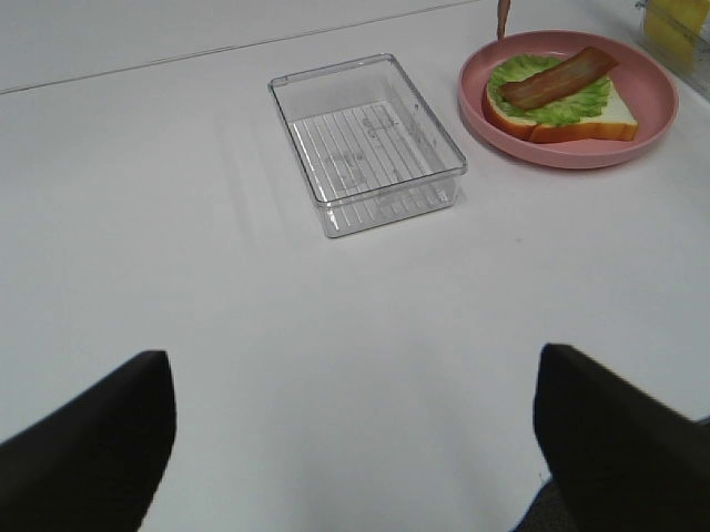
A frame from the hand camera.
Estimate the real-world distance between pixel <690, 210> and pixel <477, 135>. About 200 mm.
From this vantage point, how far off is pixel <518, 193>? About 500 mm.
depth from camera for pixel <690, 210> About 477 mm.
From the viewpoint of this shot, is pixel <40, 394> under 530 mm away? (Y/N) Y.
